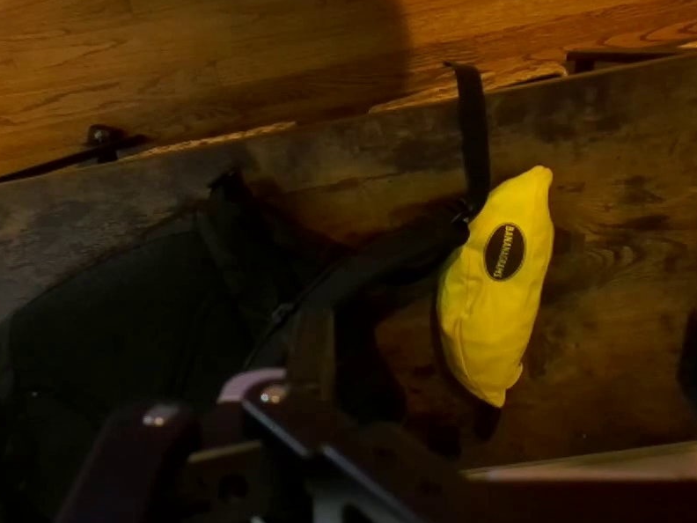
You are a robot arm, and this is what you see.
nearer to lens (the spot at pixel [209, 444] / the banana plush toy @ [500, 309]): The spot at pixel [209, 444]
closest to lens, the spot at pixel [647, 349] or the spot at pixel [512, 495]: The spot at pixel [512, 495]
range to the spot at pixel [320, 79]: 51.4 inches
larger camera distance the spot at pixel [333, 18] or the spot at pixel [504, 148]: The spot at pixel [333, 18]
